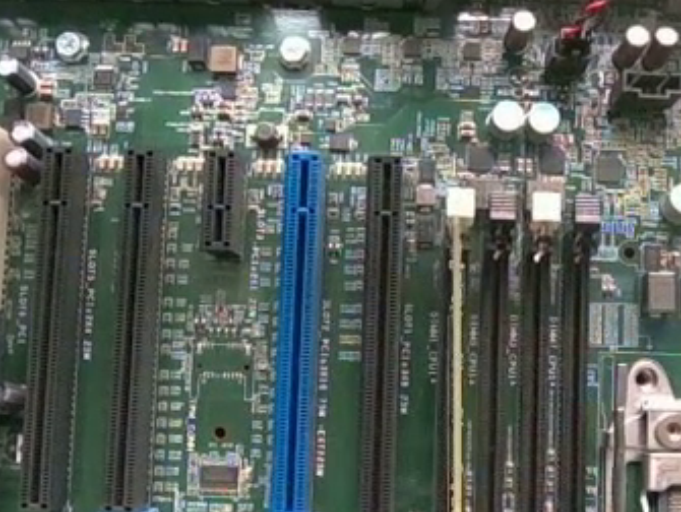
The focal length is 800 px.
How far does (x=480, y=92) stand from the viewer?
0.211 meters

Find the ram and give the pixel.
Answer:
[460,427]

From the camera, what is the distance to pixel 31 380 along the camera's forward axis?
0.202 metres

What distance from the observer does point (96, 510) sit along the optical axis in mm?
203

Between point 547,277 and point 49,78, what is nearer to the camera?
point 547,277

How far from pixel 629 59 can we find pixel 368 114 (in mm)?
69

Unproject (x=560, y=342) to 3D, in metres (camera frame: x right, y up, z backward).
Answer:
(0.055, -0.022, -0.197)

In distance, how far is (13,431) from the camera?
0.682ft

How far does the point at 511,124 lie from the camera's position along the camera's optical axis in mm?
201

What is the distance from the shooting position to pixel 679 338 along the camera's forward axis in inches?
7.71

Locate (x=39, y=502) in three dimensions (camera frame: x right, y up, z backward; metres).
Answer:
(-0.072, -0.059, -0.195)

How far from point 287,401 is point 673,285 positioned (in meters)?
0.100

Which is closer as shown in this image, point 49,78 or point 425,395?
point 425,395

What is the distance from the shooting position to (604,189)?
8.03 inches

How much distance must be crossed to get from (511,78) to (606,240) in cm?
5.0

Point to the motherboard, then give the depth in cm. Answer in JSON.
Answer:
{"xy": [210, 425], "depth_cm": 20.4}

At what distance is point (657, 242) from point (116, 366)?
0.461 ft

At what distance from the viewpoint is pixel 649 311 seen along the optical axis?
0.634 feet
